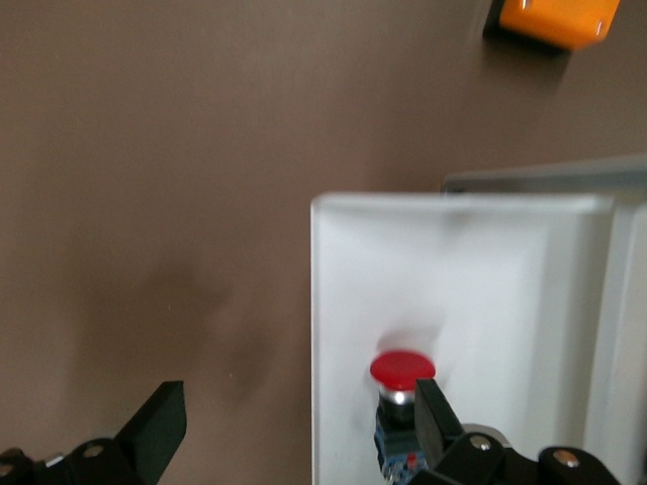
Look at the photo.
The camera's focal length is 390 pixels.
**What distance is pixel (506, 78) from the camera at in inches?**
15 inches

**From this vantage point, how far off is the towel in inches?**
not found

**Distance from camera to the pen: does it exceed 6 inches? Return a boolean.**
pen not found

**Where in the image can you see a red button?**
(401, 368)

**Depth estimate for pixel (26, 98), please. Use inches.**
14 inches

